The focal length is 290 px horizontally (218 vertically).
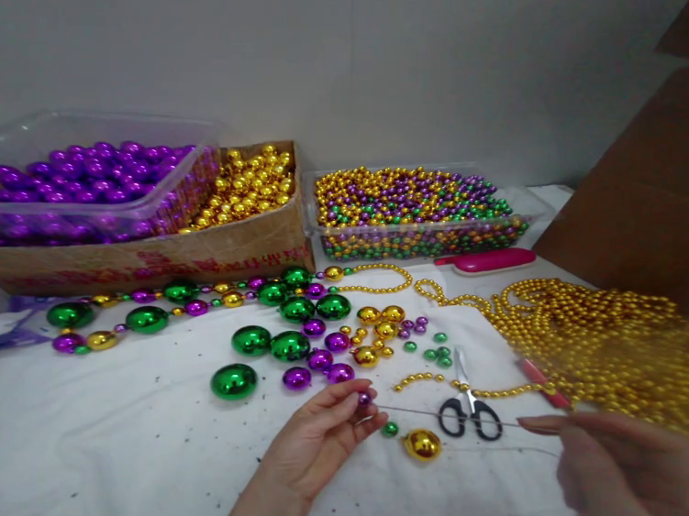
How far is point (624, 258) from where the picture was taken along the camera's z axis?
48.5 cm

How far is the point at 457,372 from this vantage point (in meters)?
0.382

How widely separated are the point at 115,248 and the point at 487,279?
1.987 feet

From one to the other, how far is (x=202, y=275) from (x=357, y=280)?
0.920 feet

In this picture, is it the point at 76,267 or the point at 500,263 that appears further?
the point at 500,263

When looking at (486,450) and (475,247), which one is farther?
(475,247)

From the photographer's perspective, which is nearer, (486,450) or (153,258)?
(486,450)

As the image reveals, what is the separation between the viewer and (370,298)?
516 mm

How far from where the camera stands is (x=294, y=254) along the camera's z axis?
514 millimetres

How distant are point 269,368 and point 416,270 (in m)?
0.366

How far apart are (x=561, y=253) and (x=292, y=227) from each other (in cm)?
49.9

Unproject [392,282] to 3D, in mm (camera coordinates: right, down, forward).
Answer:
(88, 62, 555)

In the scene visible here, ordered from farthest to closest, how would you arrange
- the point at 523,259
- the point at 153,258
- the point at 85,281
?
the point at 523,259, the point at 85,281, the point at 153,258

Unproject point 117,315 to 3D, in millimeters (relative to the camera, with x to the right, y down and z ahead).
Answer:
(-398, 133, 488)

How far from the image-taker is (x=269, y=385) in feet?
1.192

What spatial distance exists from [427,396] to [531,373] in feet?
0.471

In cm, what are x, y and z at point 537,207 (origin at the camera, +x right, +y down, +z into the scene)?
(35.8, -12.2, 58.4)

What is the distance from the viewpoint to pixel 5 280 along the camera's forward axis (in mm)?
475

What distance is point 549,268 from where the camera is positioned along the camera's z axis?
570 mm

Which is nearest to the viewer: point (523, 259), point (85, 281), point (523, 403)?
point (523, 403)

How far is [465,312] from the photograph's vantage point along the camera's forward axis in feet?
1.513

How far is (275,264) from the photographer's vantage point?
0.519 m

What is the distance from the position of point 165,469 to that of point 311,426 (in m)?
0.203
